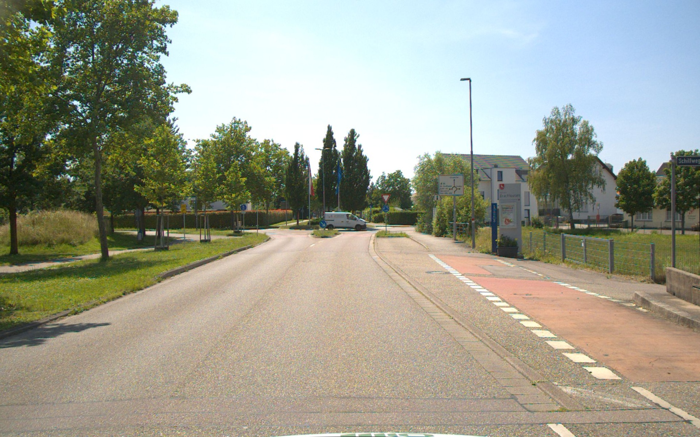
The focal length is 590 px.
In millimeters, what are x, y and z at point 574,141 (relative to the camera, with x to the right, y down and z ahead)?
(25555, -8214, 68804)

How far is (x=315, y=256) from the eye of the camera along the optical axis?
2351 centimetres

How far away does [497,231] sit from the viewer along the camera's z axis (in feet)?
90.3

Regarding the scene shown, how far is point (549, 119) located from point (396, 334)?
65.9 meters

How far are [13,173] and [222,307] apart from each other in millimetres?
28789

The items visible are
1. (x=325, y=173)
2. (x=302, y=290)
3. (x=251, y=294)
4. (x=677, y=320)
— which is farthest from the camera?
(x=325, y=173)

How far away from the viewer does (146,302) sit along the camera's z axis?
11.4 metres

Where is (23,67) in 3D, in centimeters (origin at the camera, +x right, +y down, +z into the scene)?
(-740, -312, 1310)

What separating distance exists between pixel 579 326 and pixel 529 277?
8047mm

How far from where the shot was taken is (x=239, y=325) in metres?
8.39

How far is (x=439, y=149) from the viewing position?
2068 inches

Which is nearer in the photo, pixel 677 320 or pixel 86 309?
pixel 677 320

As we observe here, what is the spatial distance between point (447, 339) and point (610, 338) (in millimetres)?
2079

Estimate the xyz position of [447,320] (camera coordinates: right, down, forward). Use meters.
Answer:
(1.40, 1.53, 8.97)

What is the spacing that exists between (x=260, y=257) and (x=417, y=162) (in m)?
30.1

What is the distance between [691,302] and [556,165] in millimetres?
58681

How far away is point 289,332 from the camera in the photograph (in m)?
7.84

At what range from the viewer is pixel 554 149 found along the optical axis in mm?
66288

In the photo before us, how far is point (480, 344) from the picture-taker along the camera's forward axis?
708 centimetres

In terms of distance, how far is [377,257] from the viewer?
23078mm

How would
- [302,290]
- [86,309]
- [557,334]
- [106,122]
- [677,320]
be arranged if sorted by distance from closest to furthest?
[557,334] < [677,320] < [86,309] < [302,290] < [106,122]

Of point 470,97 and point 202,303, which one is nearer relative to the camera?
point 202,303

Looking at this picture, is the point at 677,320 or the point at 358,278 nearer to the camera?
the point at 677,320
